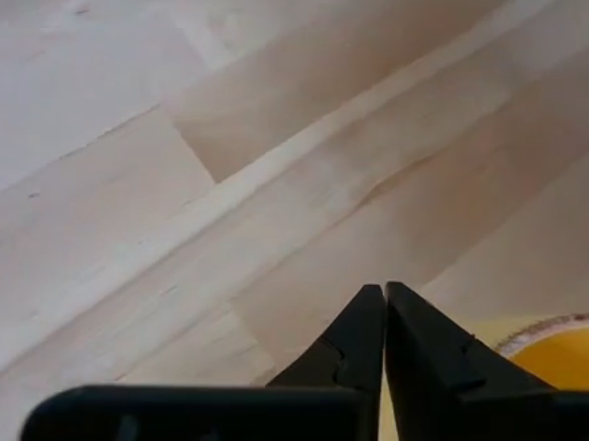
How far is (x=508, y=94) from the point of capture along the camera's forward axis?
0.222 meters

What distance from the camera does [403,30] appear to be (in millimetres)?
226

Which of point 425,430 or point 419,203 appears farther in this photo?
point 419,203

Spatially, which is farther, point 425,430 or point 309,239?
point 309,239

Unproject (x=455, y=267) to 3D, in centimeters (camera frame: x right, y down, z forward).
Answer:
(7.8, 2.3, 20.1)

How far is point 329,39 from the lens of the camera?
222 mm

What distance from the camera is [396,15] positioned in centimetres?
22.8

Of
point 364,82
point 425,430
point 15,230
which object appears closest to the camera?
point 425,430

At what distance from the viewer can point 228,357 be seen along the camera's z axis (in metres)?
0.188

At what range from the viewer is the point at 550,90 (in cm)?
22.5

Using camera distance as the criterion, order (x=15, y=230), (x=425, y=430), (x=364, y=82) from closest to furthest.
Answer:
(x=425, y=430) < (x=15, y=230) < (x=364, y=82)

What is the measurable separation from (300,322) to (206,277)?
0.046 m

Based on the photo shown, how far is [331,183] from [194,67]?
0.281 feet

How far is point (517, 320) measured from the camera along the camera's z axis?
19.8 centimetres

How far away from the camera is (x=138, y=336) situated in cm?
18.8

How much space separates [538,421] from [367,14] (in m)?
0.230

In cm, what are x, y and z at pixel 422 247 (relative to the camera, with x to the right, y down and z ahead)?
(6.1, 1.3, 20.2)

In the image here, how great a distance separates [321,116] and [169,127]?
7.1 centimetres

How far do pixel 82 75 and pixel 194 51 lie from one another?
0.051 m

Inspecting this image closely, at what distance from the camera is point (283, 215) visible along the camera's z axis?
0.202 m

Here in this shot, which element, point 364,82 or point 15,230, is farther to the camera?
point 364,82

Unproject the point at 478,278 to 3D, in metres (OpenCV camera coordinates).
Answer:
(0.089, 0.028, 0.201)

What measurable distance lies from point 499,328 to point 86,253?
190 mm
